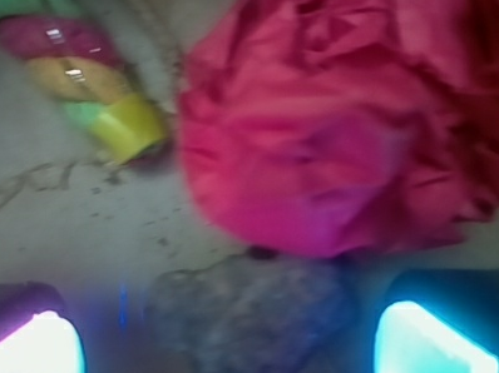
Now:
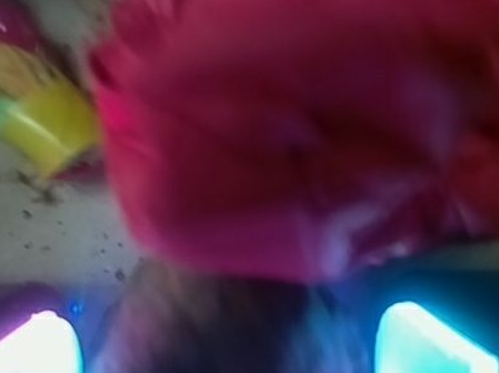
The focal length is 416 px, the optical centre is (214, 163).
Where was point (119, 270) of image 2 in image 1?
[163, 238]
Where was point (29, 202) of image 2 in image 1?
[100, 181]
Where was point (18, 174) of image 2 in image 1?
[93, 159]
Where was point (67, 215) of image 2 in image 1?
[127, 193]
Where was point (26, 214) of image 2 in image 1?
[97, 190]
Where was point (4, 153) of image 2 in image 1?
[83, 143]
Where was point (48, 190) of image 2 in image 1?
[115, 173]
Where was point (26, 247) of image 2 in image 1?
[95, 215]
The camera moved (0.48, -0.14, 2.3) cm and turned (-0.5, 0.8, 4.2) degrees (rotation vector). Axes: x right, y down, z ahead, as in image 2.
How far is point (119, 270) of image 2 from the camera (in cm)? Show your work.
In image 1: (163, 238)
Lens distortion: small
Without the rotation = (163, 238) rotated by (0.5, -0.8, -4.2) degrees = (163, 238)
Shift in x = 163 - 119 = 44 px
Pixels from centre = 163 - 214 = -51 px
Depth = (focal length * move right - pixels from centre * move ahead) / shift = (416 * 0.48 - (-51) * 2.3) / 44 = (199.68 - (-117.3)) / 44 = 316.98 / 44 = 7.2 cm
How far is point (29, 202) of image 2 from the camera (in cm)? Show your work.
In image 1: (100, 181)
Lens distortion: small
Without the rotation = (100, 181) rotated by (0.5, -0.8, -4.2) degrees = (95, 186)
Shift in x = 95 - 29 = 66 px
Pixels from centre = 95 - 214 = -119 px
Depth = (focal length * move right - pixels from centre * move ahead) / shift = (416 * 0.48 - (-119) * 2.3) / 66 = (199.68 - (-273.7)) / 66 = 473.38 / 66 = 7.2 cm
